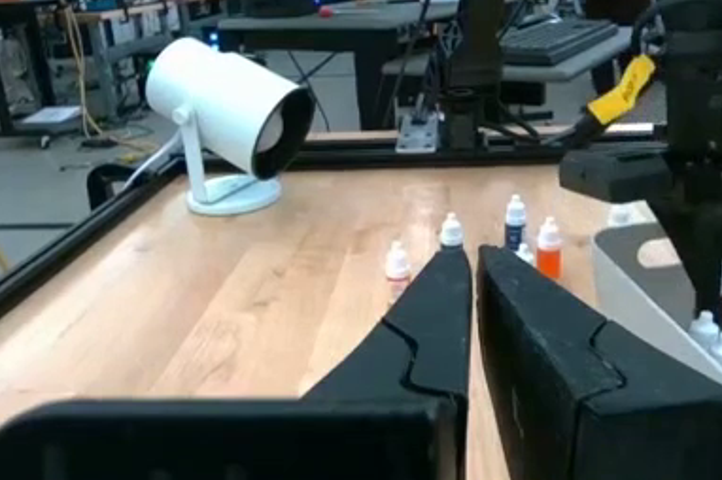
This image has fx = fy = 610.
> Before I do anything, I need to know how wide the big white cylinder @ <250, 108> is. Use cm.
9.7 cm
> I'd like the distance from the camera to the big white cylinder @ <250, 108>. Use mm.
583 mm
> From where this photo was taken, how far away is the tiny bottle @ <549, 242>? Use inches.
19.1 in
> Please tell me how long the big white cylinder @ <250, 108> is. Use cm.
16.8 cm
